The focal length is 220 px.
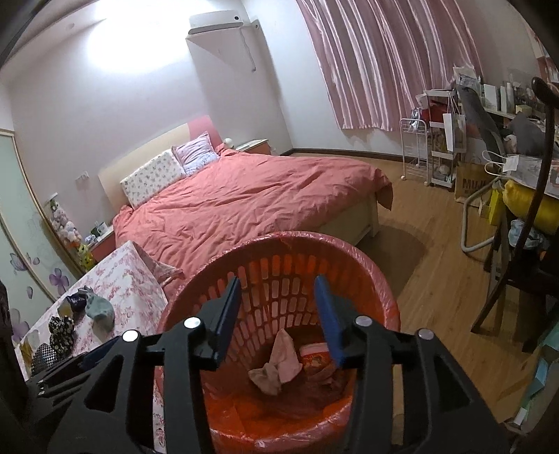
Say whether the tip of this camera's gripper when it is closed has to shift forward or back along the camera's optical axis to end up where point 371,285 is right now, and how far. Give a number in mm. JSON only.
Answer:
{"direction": "forward", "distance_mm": 61}

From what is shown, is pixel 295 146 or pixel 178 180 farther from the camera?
pixel 295 146

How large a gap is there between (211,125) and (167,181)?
0.86 m

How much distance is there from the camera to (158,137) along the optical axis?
192.0cm

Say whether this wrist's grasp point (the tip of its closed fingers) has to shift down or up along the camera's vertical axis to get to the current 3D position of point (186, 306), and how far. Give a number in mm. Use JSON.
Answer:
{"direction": "down", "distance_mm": 70}

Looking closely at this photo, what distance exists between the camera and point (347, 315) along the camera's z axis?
83 millimetres

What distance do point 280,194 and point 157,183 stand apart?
5.052ft

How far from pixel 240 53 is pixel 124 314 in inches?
125.35

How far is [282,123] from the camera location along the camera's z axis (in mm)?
2925

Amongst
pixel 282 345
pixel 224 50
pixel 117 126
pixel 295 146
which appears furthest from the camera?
pixel 295 146

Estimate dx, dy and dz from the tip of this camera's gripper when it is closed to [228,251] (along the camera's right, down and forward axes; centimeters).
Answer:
(-7.6, -0.1, 17.4)

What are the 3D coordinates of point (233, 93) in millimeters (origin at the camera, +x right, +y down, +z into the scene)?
(-599, -1725, 2339)

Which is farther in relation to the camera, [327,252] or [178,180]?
[178,180]

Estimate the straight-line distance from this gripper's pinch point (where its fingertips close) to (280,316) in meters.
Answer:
0.27

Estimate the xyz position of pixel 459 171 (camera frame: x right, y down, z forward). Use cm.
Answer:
(124.0, -38.4, 106.7)

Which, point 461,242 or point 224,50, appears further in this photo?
point 224,50

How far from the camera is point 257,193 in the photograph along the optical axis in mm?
1084

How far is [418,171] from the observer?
5.281ft

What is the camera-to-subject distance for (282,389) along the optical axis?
30.1 centimetres

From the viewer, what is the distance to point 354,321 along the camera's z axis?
0.08 meters

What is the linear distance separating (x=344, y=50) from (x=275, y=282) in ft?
7.72

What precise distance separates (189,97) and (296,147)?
171.5 cm

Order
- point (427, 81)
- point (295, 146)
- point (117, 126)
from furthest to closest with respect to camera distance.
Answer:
1. point (295, 146)
2. point (117, 126)
3. point (427, 81)

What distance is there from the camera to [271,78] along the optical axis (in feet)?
8.45

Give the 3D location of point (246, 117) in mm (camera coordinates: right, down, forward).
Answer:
(-452, -1439, 2555)

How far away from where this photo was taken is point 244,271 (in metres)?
0.32

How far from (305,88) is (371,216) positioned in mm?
2099
